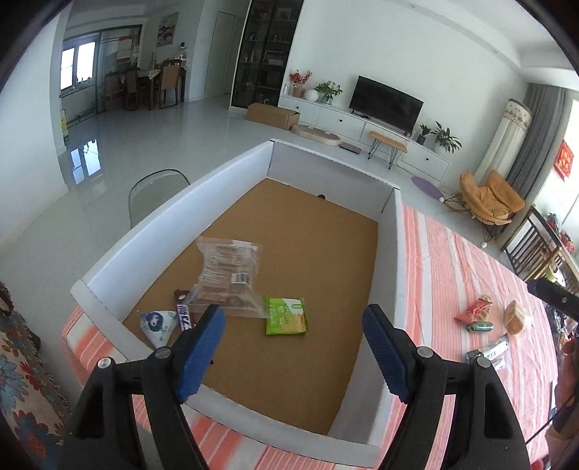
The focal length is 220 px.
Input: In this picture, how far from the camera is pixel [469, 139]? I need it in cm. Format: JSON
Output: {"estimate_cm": 188.8}
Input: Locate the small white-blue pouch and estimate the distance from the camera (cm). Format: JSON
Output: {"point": [159, 325], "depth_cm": 19.8}
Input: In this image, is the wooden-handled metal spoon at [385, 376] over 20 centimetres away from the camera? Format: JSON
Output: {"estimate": null}
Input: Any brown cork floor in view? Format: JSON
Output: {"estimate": true}
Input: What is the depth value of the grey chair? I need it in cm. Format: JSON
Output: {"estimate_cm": 59.5}
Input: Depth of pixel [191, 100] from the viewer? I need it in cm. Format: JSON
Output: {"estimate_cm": 316.4}
